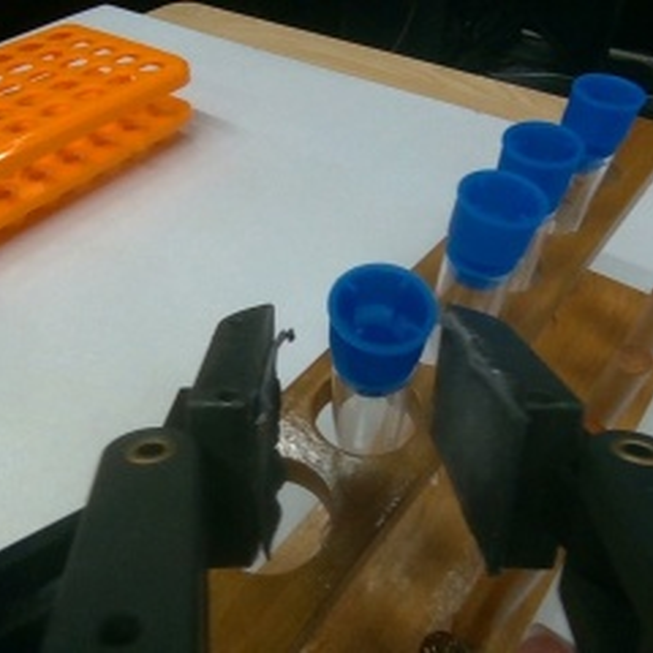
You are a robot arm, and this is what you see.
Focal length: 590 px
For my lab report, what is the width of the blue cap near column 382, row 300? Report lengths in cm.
1.3 centimeters
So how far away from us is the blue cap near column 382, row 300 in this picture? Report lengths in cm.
7.8 centimeters
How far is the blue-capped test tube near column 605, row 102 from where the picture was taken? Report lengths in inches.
5.6 inches
